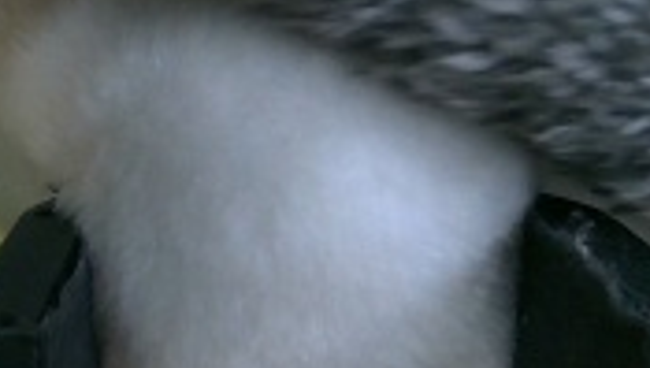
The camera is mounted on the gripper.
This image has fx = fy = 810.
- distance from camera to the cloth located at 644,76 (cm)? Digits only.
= 8.5
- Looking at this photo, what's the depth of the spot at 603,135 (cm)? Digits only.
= 8.8
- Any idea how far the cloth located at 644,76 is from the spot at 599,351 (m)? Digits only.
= 0.030
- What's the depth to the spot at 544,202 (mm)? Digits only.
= 90
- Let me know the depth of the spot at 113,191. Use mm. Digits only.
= 84
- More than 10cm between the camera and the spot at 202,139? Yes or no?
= No.
